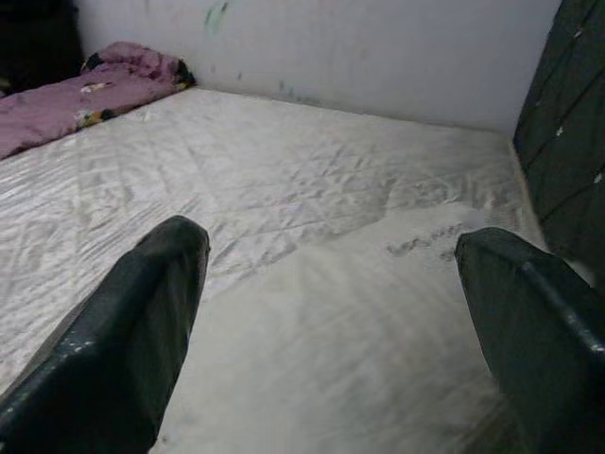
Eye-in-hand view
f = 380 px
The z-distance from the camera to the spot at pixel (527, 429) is 7.4 cm.
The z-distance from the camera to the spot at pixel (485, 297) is 9.0 cm.
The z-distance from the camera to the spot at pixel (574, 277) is 7.0 cm.
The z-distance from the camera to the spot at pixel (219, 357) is 36.6 cm.
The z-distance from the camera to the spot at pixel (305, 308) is 39.6 cm.
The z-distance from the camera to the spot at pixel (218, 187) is 91.6 cm.
